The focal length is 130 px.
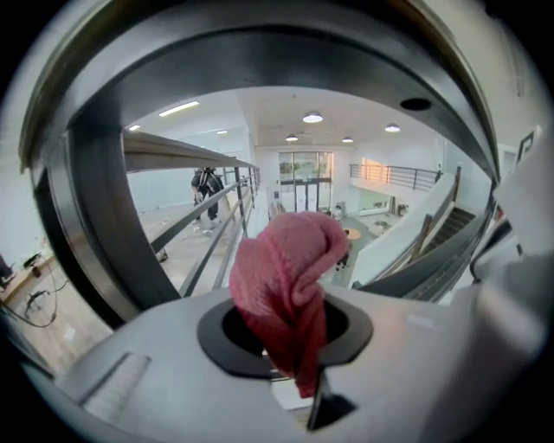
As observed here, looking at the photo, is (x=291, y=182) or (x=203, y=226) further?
(x=291, y=182)

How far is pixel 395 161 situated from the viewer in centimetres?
444.3

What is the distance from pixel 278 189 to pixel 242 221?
653.6 centimetres

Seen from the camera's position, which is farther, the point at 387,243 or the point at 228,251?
the point at 387,243

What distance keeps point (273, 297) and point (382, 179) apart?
298.65 inches

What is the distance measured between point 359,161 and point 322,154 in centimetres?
233.9

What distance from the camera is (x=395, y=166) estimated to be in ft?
14.717

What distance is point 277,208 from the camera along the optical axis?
7746 mm

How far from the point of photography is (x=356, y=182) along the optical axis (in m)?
7.347

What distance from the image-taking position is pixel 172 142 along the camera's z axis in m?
0.247

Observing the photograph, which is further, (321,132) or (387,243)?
(321,132)

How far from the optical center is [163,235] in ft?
0.826

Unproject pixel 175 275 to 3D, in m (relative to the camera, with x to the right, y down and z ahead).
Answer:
(-1.094, 0.632, 1.090)

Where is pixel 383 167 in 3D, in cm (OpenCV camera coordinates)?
(510.6, -238.9, 518.3)

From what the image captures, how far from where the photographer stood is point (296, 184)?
26.352 ft

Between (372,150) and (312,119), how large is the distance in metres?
5.082

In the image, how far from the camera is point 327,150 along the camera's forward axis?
735.4 cm
